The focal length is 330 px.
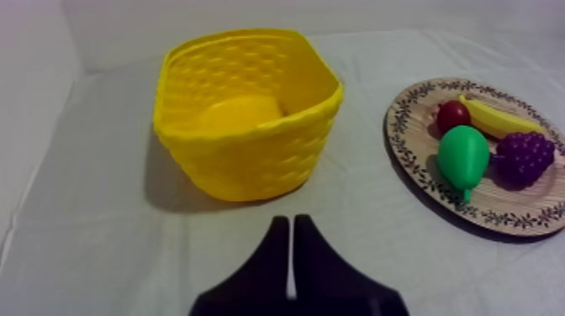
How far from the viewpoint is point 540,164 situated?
0.318m

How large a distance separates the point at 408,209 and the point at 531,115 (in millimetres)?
332

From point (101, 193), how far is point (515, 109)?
652 millimetres

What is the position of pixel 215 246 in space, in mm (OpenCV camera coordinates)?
(-68, 88, 319)

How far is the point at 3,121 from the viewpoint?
1.164ft

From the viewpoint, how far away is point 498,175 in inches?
13.82

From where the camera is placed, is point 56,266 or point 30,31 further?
point 30,31

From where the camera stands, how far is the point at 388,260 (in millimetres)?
296

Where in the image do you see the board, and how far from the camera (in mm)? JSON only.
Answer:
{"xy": [413, 146], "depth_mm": 396}

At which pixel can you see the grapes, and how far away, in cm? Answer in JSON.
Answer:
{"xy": [523, 156], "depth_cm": 31.8}

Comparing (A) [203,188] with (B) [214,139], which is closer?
(B) [214,139]

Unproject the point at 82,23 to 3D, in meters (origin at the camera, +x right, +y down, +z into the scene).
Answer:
(-0.425, -0.293, 0.551)

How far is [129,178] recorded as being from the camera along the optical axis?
39.3cm

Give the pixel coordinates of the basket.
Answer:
(244, 118)

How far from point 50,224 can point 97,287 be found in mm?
133

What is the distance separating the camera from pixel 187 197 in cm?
36.8

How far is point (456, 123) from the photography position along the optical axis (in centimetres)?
38.5

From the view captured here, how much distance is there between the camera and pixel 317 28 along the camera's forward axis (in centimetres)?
67.7

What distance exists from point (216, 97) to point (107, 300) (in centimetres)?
32.7

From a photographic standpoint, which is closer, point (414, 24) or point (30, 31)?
point (30, 31)
